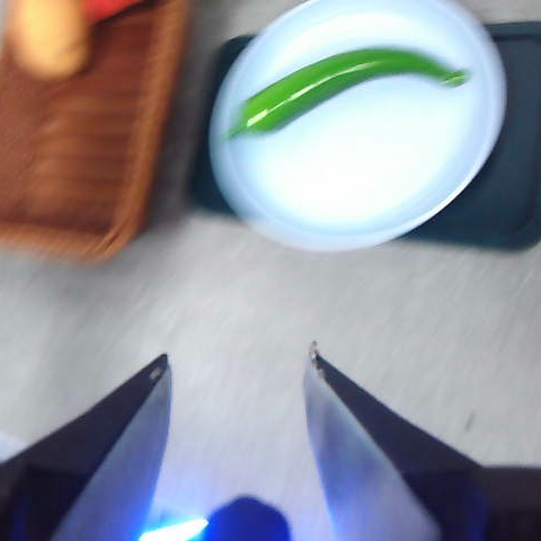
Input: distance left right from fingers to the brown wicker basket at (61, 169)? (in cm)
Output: 16.7 cm left.
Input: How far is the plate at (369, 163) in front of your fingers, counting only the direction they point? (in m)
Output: ~0.274 m.
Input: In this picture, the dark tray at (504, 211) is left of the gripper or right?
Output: Right.
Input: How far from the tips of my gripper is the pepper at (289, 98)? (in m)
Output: ~0.303 m.
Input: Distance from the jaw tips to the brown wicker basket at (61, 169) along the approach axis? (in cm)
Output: ~37.7 cm.
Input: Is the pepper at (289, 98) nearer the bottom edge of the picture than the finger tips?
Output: No.
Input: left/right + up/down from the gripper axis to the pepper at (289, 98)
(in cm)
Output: 3.7 cm right / 5.3 cm up.
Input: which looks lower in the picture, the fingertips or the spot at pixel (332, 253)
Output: The fingertips.
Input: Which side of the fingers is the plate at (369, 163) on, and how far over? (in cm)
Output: 9.6 cm right.
